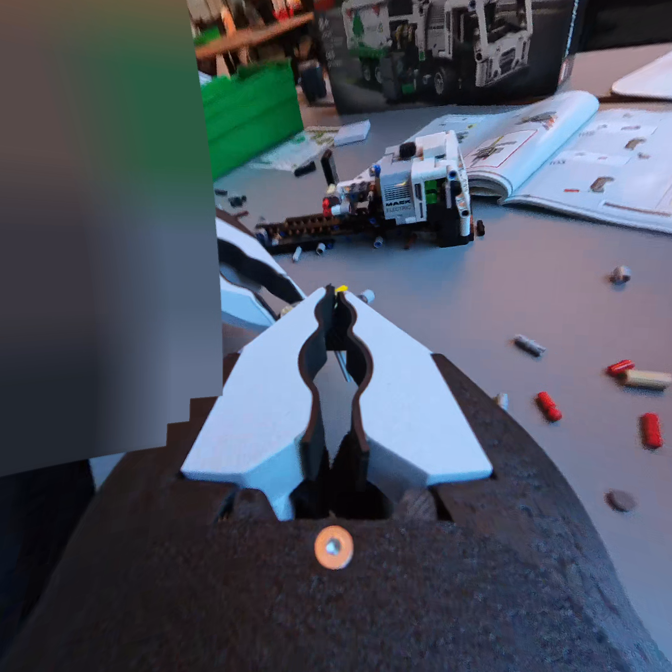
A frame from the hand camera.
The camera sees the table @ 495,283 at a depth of 22.4cm.
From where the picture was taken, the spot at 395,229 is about 29.5cm away.
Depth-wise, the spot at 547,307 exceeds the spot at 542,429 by 4.2cm.
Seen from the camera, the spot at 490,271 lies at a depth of 23.3cm.
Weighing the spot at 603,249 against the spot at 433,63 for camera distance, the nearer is the spot at 603,249.
